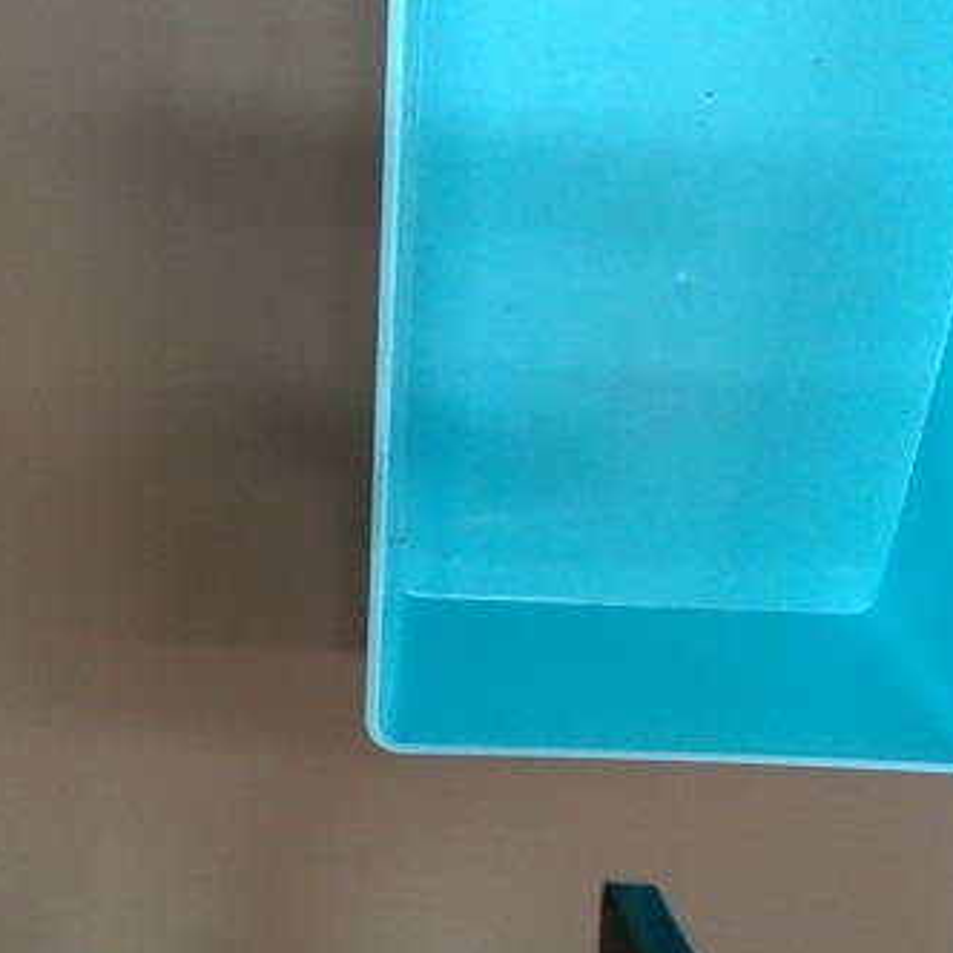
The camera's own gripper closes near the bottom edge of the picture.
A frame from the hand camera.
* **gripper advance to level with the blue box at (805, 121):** 27.3 centimetres
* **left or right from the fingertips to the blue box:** Right
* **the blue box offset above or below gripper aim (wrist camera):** Up: 17.4 centimetres
